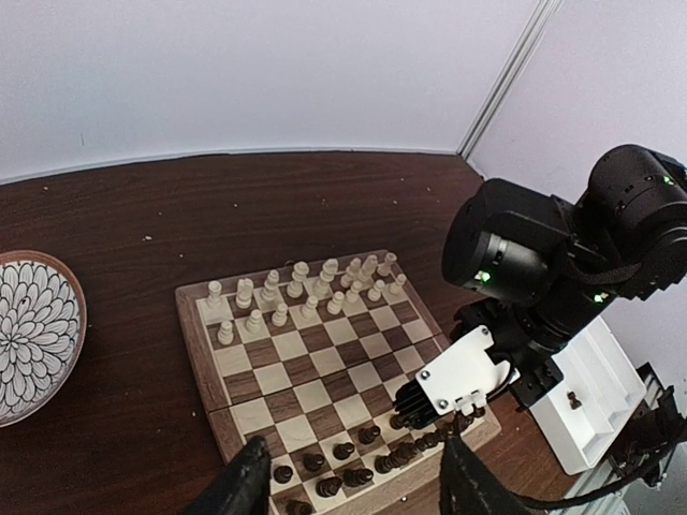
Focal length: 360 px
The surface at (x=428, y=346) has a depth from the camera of 0.418 meters.
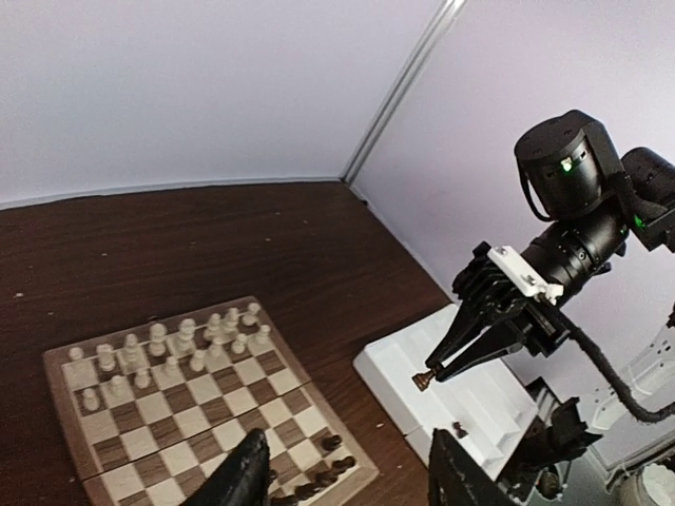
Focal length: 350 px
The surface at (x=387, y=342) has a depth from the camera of 0.534 meters.
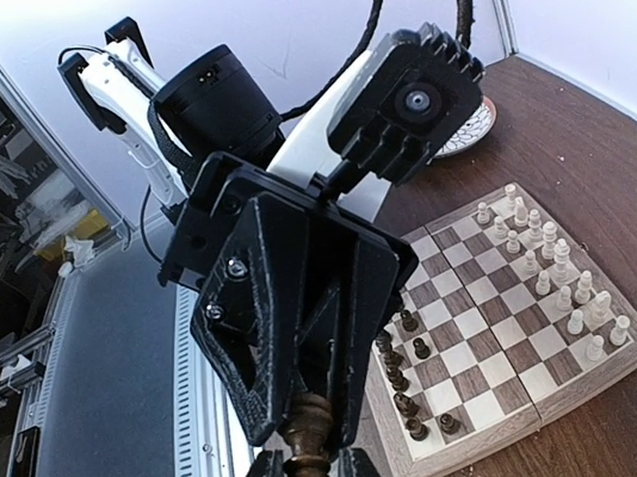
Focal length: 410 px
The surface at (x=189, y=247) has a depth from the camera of 0.160 meters.
